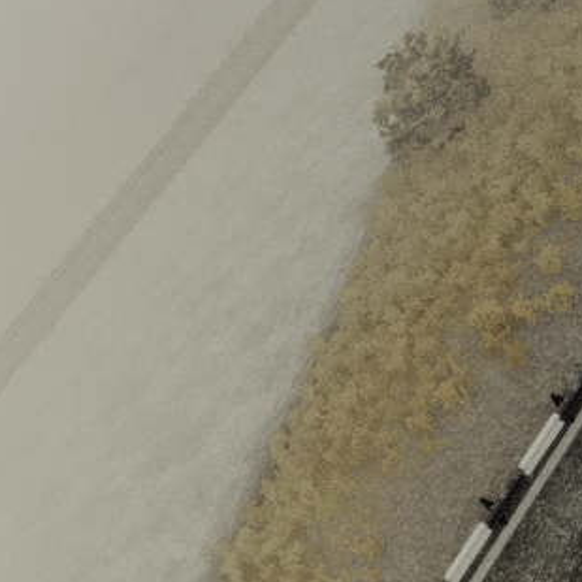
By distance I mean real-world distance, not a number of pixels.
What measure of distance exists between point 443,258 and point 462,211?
54.4 inches

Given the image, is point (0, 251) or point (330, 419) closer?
point (330, 419)

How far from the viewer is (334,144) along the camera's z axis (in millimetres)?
24442

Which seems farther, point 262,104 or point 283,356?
point 262,104

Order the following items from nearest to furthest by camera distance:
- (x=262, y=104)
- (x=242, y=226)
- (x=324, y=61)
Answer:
(x=242, y=226) < (x=324, y=61) < (x=262, y=104)

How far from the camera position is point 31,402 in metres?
28.9

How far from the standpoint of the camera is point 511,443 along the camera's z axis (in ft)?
34.8

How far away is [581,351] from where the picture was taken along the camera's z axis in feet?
36.3

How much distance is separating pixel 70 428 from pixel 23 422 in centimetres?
578

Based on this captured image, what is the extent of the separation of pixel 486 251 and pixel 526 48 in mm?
8318

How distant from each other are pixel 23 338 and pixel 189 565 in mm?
23252

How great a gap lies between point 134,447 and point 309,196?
11.0 metres

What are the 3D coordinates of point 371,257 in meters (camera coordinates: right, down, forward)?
(2.06, -0.79, 16.52)

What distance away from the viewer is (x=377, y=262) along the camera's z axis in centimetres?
1673

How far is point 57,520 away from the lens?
19.6 m

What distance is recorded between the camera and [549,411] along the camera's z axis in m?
10.6

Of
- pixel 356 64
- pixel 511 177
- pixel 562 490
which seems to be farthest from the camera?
pixel 356 64

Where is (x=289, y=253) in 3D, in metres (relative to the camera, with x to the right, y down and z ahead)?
(-0.16, -1.17, 21.17)

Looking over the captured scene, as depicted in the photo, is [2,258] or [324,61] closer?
[324,61]

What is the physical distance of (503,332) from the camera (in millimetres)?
12081

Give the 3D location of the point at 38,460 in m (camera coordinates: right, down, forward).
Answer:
(-10.73, 7.21, 23.90)

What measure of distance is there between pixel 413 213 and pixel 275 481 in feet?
27.0
